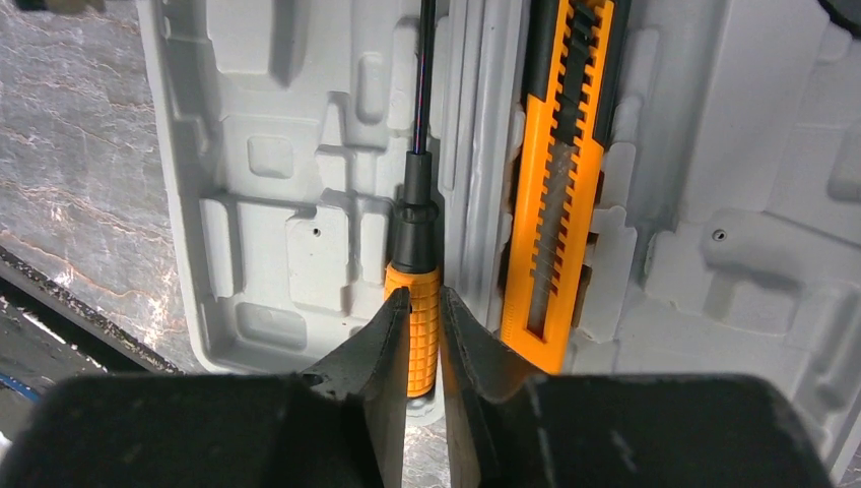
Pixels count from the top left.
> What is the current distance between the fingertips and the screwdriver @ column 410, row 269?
approx 0.012 metres
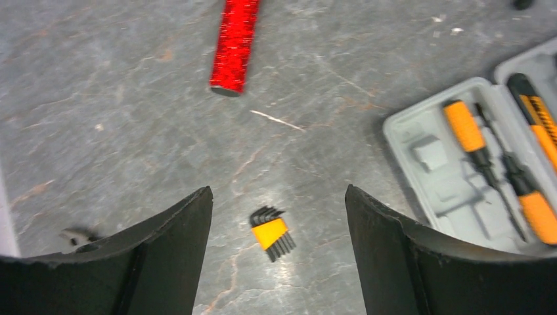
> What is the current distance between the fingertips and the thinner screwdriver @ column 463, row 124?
approx 0.246 metres
